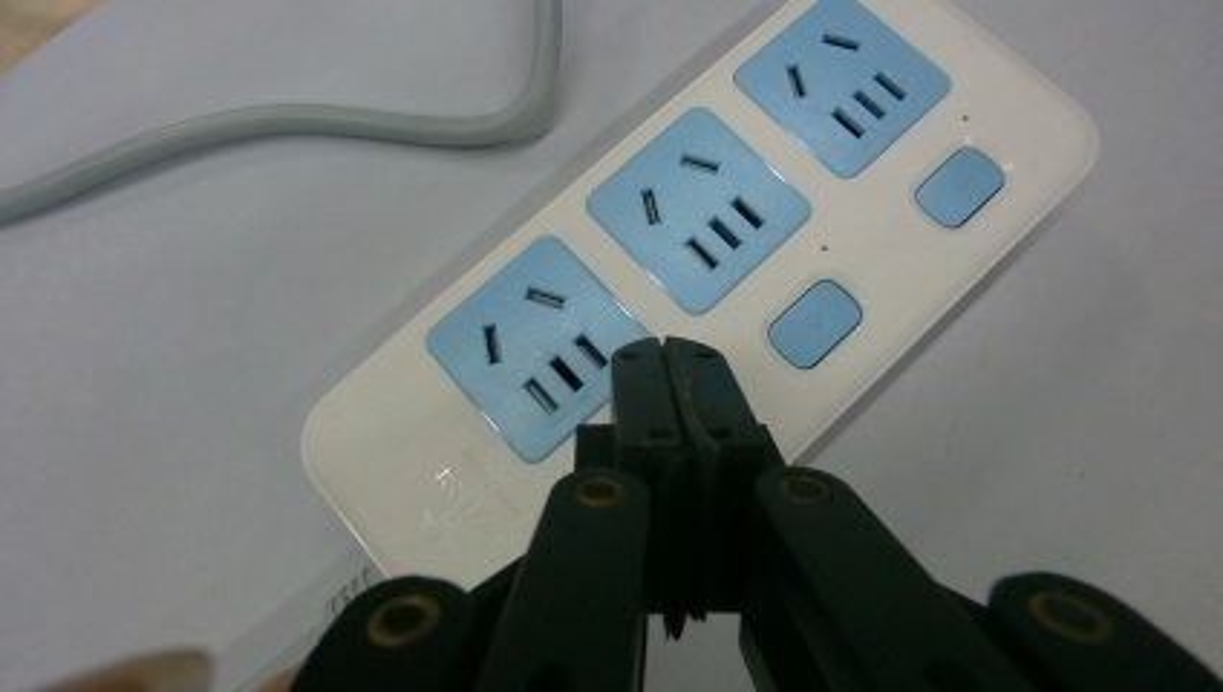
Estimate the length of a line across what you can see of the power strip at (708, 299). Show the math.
Actual size ≈ 16.6 cm
Edge pixels: (388, 570), (1005, 49)
Size in pixels = √((1005 - 388)² + (570 - 49)²) = 808 px
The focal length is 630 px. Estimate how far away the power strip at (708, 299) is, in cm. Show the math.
Depth = focal length × actual size / size in pixels = 630 × 16.6 / 808 = 12.9 cm
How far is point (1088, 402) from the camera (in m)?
0.146
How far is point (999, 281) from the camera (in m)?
0.153
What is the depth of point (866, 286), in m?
0.123
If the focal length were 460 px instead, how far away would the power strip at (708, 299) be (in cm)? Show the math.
Depth = focal length × actual size / size in pixels = 460 × 16.6 / 808 = 9.5 cm
